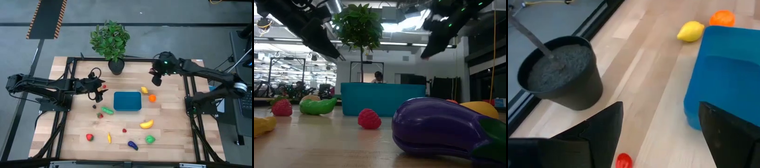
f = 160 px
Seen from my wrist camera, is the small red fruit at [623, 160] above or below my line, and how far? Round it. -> Offset is 5 inches down.
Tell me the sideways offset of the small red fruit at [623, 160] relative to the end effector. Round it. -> My estimate is 2 inches left.
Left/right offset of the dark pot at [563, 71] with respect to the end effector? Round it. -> My estimate is 6 inches left.
